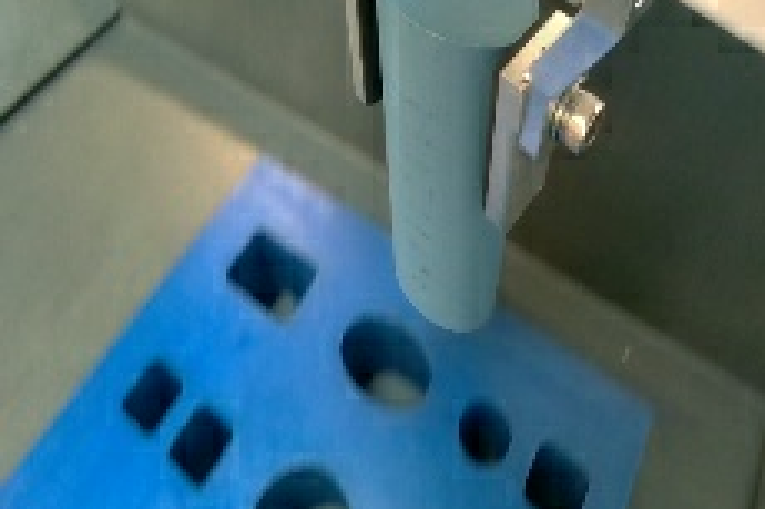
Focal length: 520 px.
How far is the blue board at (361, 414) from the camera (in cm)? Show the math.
Actual size ≈ 26.5 cm
Edges: (64, 414), (646, 414)
Apparent size = 646 - 64 = 582 px
Distance = focal length · actual size / apparent size = 520 · 26.5 / 582 = 23.7 cm
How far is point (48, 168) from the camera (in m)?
0.39
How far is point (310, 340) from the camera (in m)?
0.25
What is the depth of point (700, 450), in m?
0.27
